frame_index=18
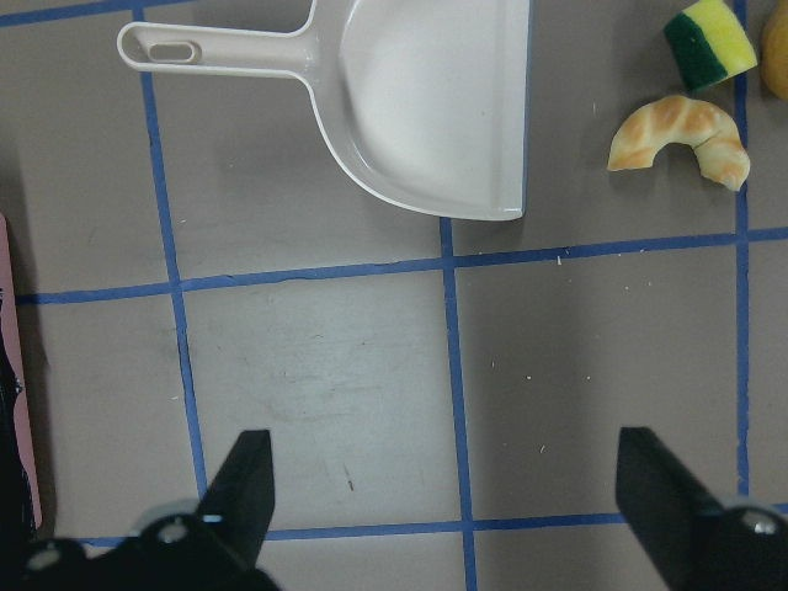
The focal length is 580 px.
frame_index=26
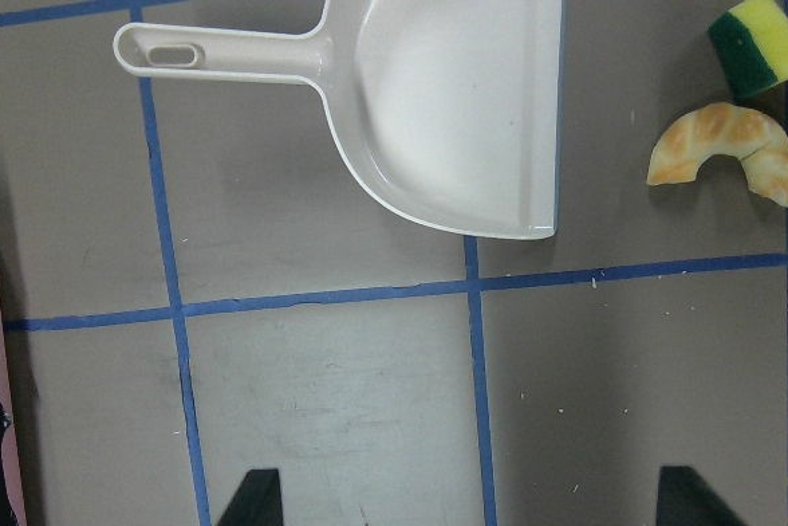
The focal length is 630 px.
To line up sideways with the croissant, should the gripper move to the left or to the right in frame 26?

Right.

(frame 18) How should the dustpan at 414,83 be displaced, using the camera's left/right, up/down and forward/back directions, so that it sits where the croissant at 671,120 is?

Right 19.2 centimeters, down 4.0 centimeters, back 3.3 centimeters.

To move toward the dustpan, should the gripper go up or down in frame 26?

Up.

